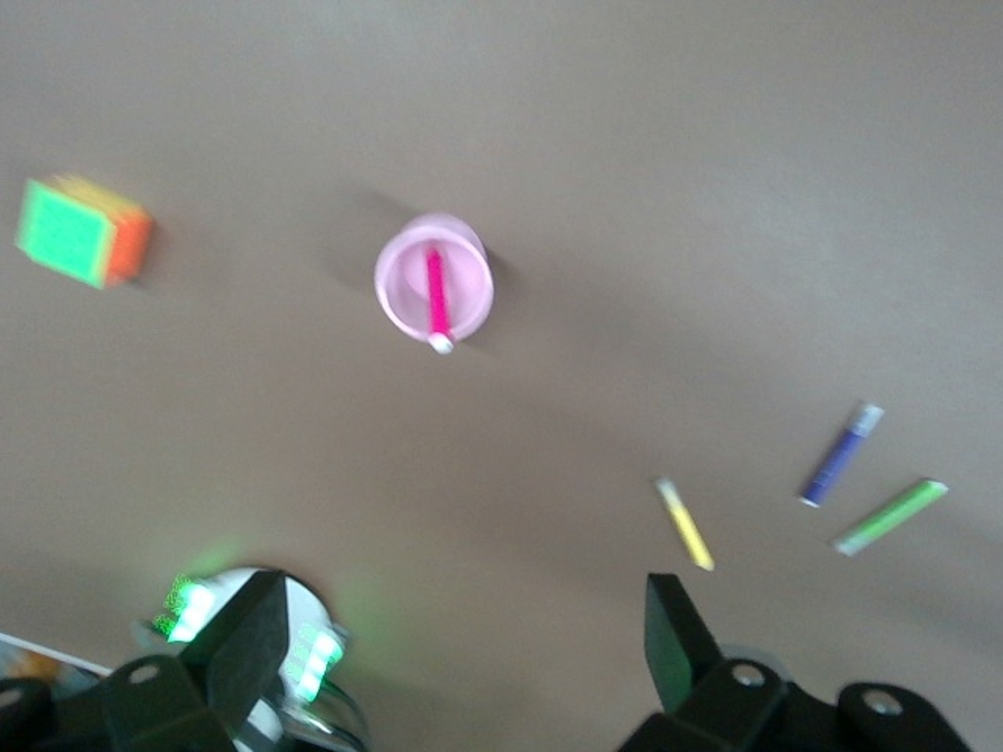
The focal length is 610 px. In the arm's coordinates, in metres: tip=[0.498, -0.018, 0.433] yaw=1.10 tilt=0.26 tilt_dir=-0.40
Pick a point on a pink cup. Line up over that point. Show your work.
Pink cup: pixel (472, 301)
Spot straight below the gripper: (483, 312)
Offset right in the image ≈ -0.009 m
Offset up in the image ≈ -0.001 m
Image right, in the arm's axes = (cos(yaw), sin(yaw)) = (cos(1.10), sin(1.10)) = (0.454, 0.891)
Image up, in the arm's axes = (-sin(yaw), cos(yaw)) = (-0.891, 0.454)
Move = offset right × image right + offset up × image up = -0.009 × (0.454, 0.891) + (-0.001) × (-0.891, 0.454) = (-0.003, -0.008) m
New position = tip + move = (0.498, -0.018) + (-0.003, -0.008) = (0.495, -0.026) m
Length of the move = √((-0.003)² + (-0.008)²) = 0.009 m
Already lined up (within 0.02 m)? 0.009 < 0.02, so yes
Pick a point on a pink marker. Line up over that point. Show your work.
Pink marker: pixel (441, 332)
Spot straight below the gripper: (483, 312)
Offset right in the image ≈ -0.033 m
Offset up in the image ≈ -0.012 m
Image right, in the arm's axes = (cos(yaw), sin(yaw)) = (cos(1.10), sin(1.10)) = (0.454, 0.891)
Image up, in the arm's axes = (-sin(yaw), cos(yaw)) = (-0.891, 0.454)
Move = offset right × image right + offset up × image up = -0.033 × (0.454, 0.891) + (-0.012) × (-0.891, 0.454) = (-0.004, -0.035) m
New position = tip + move = (0.498, -0.018) + (-0.004, -0.035) = (0.494, -0.053) m
Length of the move = √((-0.004)² + (-0.035)²) = 0.035 m
Already lined up (within 0.02 m)? 0.035 ≥ 0.02, so no
